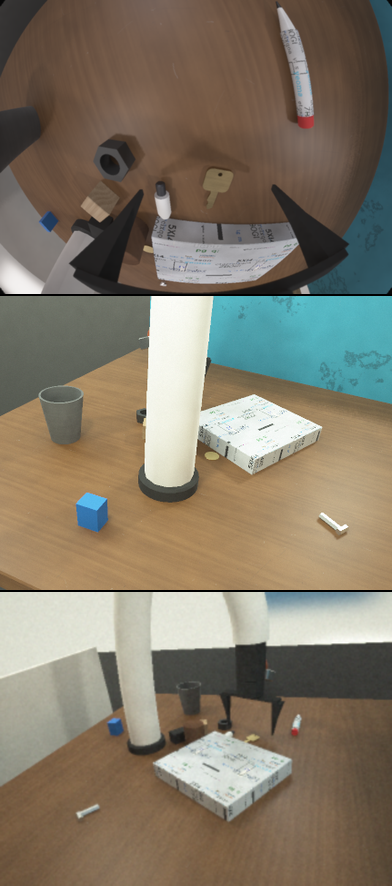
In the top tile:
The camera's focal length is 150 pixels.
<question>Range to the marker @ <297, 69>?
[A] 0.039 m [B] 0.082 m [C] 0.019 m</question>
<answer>[B] 0.082 m</answer>
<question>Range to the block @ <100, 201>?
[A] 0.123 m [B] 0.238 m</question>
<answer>[A] 0.123 m</answer>
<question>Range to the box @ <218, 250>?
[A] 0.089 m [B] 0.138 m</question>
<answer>[B] 0.138 m</answer>
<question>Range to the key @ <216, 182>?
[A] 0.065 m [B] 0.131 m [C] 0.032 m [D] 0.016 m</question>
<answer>[B] 0.131 m</answer>
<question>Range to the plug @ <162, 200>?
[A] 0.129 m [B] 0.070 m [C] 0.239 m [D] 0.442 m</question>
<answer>[A] 0.129 m</answer>
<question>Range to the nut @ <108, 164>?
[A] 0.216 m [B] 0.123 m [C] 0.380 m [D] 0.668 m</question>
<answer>[B] 0.123 m</answer>
